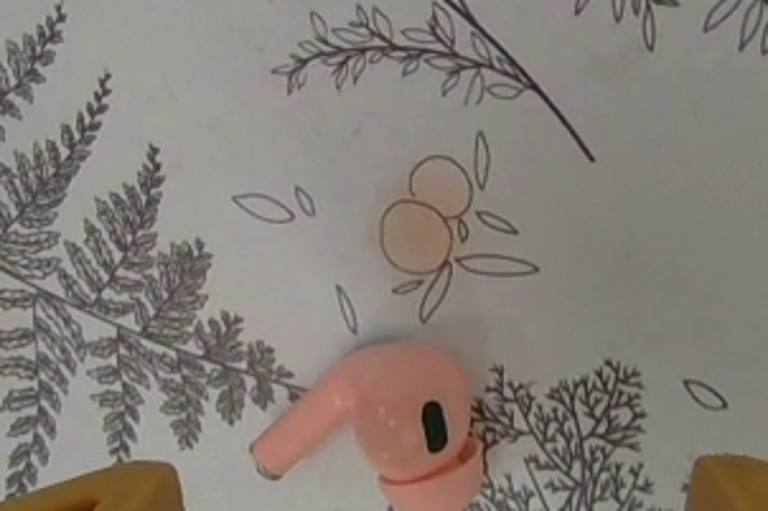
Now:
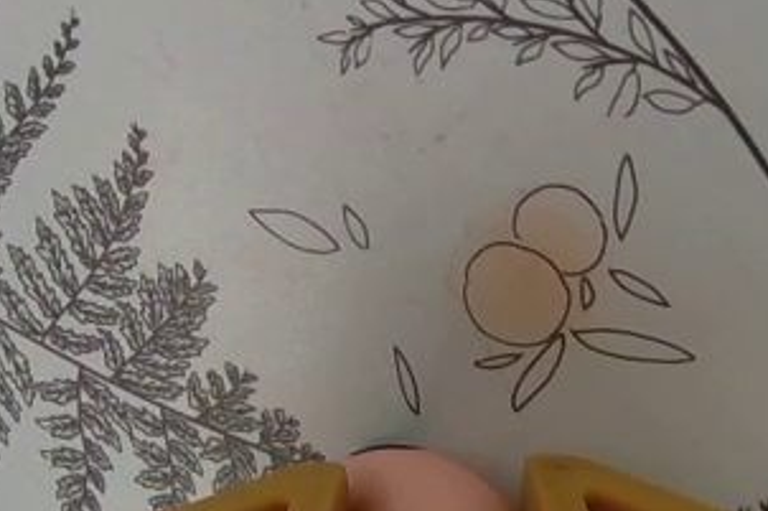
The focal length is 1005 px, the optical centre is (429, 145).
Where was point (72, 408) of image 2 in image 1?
[113, 359]
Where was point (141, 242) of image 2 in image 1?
[158, 228]
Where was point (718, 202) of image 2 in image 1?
[542, 156]
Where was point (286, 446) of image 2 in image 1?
[266, 369]
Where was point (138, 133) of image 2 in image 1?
[153, 150]
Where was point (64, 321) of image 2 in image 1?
[106, 293]
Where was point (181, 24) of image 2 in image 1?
[180, 70]
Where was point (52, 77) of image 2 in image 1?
[93, 117]
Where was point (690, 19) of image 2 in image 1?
[511, 34]
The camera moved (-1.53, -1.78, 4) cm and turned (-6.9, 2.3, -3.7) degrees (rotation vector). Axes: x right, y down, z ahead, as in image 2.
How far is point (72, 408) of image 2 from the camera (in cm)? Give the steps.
Same point in image 1: (113, 359)
Lens distortion: small
Without the rotation = (113, 359) rotated by (6.9, -2.3, 3.7) degrees = (65, 215)
Disparity in y = 215 - 408 = -193 px
Pixels from centre = 215 - 145 = 70 px
Depth = (focal length · move down - pixels from centre · move ahead) / disparity = (1005 · (-1.78) - 70 · 4) / (-193) = (-1788.9 - 280) / (-193) = -2068.9 / (-193) = 10.7 cm
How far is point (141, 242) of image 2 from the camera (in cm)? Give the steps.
Same point in image 1: (158, 228)
Lens distortion: small
Without the rotation = (158, 228) rotated by (6.9, -2.3, 3.7) degrees = (114, 88)
Disparity in y = 88 - 242 = -154 px
Pixels from centre = 88 - 145 = -57 px
Depth = (focal length · move down - pixels from centre · move ahead) / disparity = (1005 · (-1.78) - (-57) · 4) / (-154) = (-1788.9 - (-228)) / (-154) = -1560.9 / (-154) = 10.1 cm
